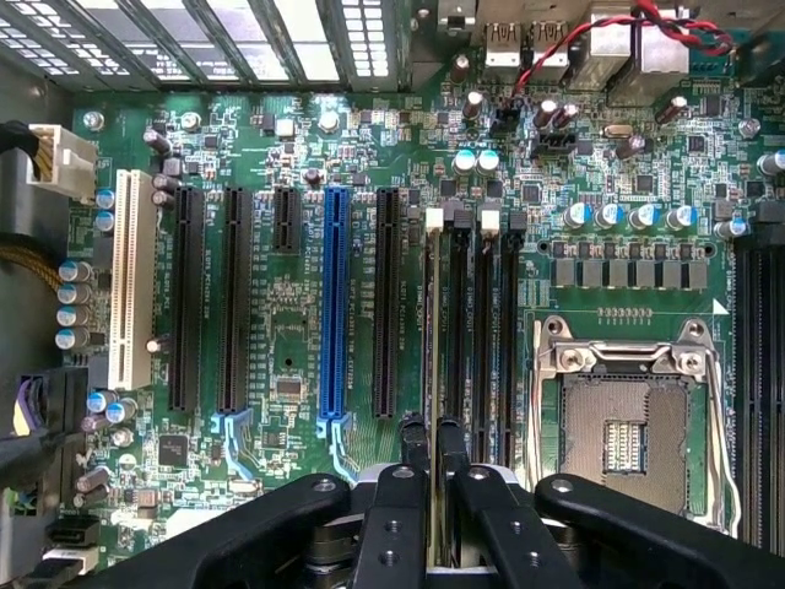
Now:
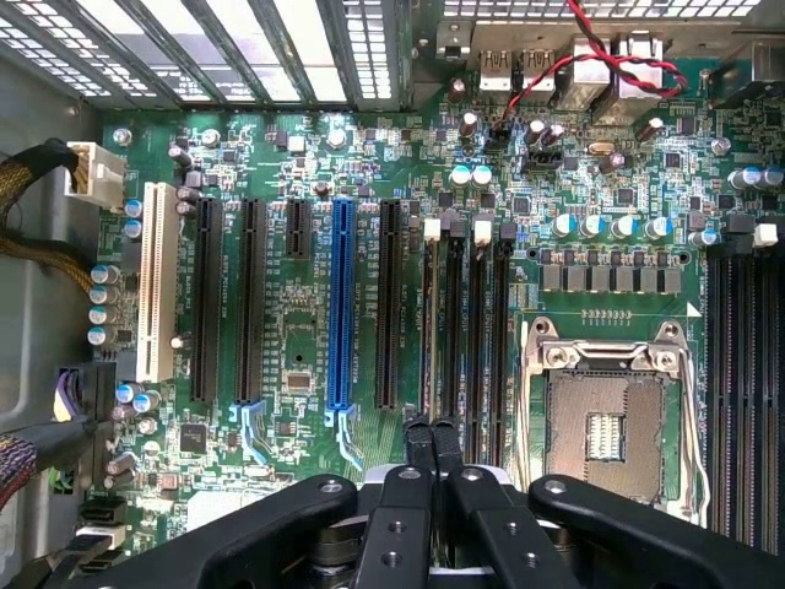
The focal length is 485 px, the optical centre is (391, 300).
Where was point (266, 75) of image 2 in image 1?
[252, 53]
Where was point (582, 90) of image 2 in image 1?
[598, 66]
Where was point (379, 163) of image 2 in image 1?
[375, 149]
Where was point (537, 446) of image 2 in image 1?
[550, 457]
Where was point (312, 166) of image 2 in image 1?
[302, 152]
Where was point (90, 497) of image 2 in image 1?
[59, 516]
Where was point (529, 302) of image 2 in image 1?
[540, 299]
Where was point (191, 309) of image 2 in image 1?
[170, 309]
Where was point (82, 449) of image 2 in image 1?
[43, 467]
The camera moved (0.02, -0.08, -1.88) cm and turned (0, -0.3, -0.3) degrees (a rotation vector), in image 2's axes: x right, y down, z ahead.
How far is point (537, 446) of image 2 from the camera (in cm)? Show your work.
Match in image 1: (550, 457)
Lens distortion: small
Without the rotation = (550, 457) rotated by (0, 0.3, 0.3) degrees = (552, 458)
Parallax in x = 552 − 537 = 15 px
Pixels from centre = 552 − 391 = 161 px
Depth = (focal length × move right − pixels from centre × move ahead) / parallax = (485 × 0.02 − 161 × (-1.88)) / 15 = (9.7 − (-302.68)) / 15 = 312.38 / 15 = 20.8 cm
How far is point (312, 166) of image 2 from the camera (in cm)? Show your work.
Match in image 1: (302, 152)
Lens distortion: small
Without the rotation = (302, 152) rotated by (0, 0.3, 0.3) degrees = (305, 152)
Parallax in y = 152 − 166 = -14 px
Pixels from centre = 152 − 300 = -148 px
Depth = (focal length × move down − pixels from centre × move ahead) / parallax = (485 × (-0.08) − (-148) × (-1.88)) / (-14) = (-38.8 − 278.24) / (-14) = -317.04 / (-14) = 22.6 cm
